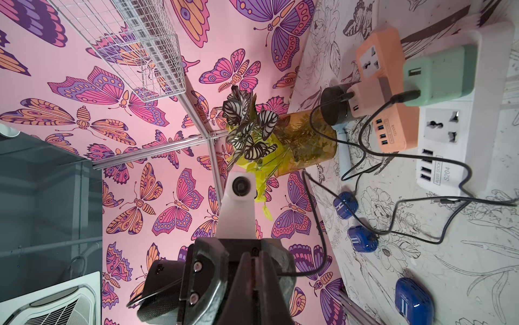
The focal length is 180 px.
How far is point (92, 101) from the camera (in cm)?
56.6
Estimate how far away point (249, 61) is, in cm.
57.4
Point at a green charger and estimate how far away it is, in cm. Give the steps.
Position in the image: (441, 73)
Edge pixels: (436, 52), (446, 101)
Apparent size = √((446 − 436)² + (101 − 52)²) = 50 px
True size ≈ 4.0 cm
Distance from the camera = focal length × true size / apparent size = 180 × 4.0 / 50 = 14.4 cm
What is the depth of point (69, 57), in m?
0.437
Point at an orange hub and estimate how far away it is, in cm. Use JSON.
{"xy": [397, 128], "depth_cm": 25.0}
